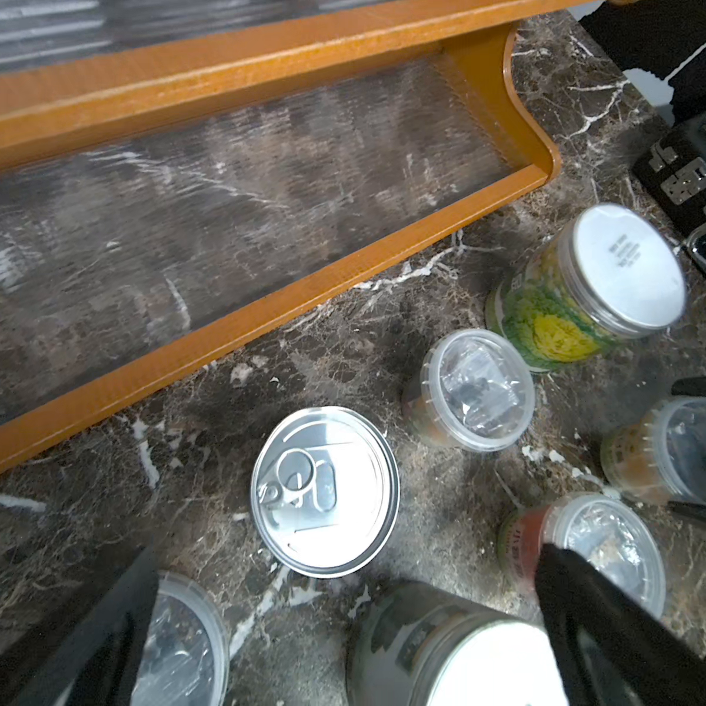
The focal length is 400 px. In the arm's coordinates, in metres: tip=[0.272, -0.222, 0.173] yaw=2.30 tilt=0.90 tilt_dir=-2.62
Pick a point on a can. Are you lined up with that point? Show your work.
Can: pixel (324, 489)
Where the gripper would land if lowered straight down: (294, 547)
Error right in the picture ≈ 0.014 m
Error up in the picture ≈ 0.024 m
Picture right, in the arm's axes = (cos(yaw), sin(yaw)) = (cos(2.30), sin(2.30)) = (-0.666, 0.746)
Picture up, in the arm's axes = (-sin(yaw), cos(yaw)) = (-0.746, -0.666)
Move = error right · picture right + error up · picture up = 0.014 · (-0.666, 0.746) + 0.024 · (-0.746, -0.666) = (-0.027, -0.006) m
Target = tip + move = (0.272, -0.222) + (-0.027, -0.006) = (0.245, -0.228) m
Distance to move = √((-0.027)² + (-0.006)²) = 0.028 m
Lined up (within 0.02 m)? 0.028 ≥ 0.02, so no
